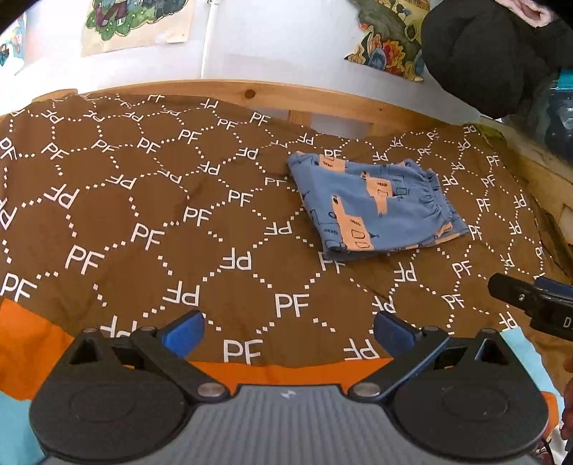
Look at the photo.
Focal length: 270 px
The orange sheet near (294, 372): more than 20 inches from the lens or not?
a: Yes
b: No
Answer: b
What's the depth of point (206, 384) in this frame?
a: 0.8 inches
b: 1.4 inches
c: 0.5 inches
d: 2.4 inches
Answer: d
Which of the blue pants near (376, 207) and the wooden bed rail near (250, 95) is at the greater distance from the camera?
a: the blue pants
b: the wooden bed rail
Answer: b
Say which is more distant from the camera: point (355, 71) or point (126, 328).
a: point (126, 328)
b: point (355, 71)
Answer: b
